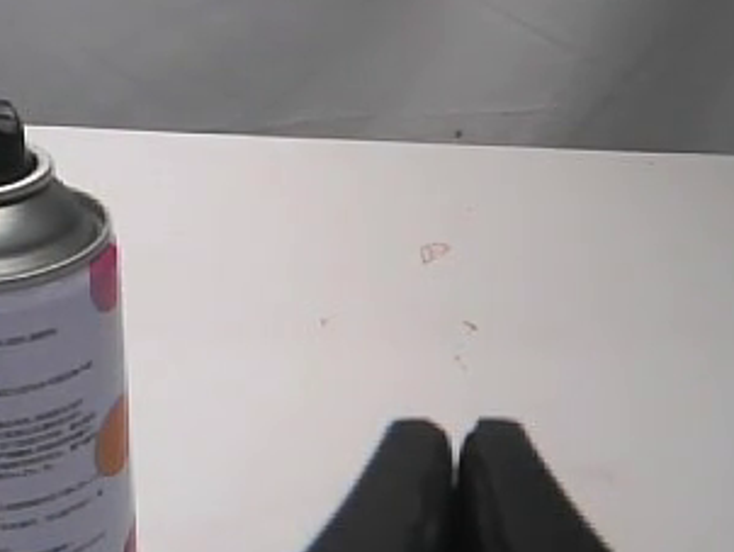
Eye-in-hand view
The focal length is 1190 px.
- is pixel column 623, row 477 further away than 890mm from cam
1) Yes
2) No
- 2
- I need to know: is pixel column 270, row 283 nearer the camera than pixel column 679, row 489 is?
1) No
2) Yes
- 1
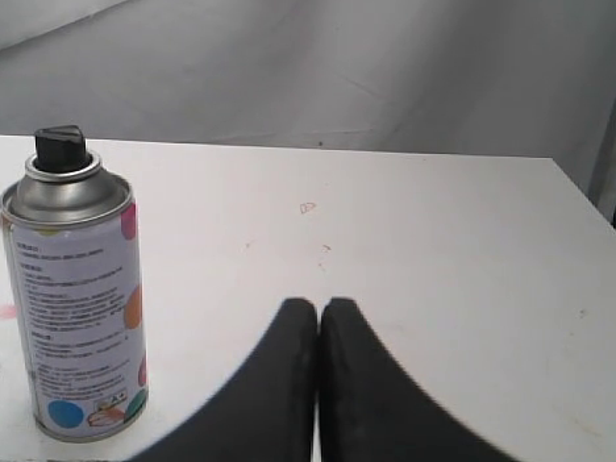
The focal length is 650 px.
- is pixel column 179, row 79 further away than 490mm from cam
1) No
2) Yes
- 2
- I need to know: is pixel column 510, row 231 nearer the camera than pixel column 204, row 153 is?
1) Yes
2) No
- 1
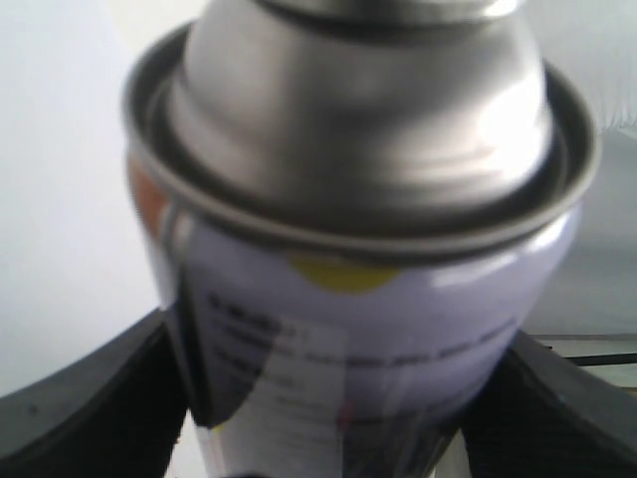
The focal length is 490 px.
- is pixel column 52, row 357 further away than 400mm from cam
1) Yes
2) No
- 2
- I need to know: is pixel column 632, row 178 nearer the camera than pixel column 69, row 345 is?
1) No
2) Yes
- 1
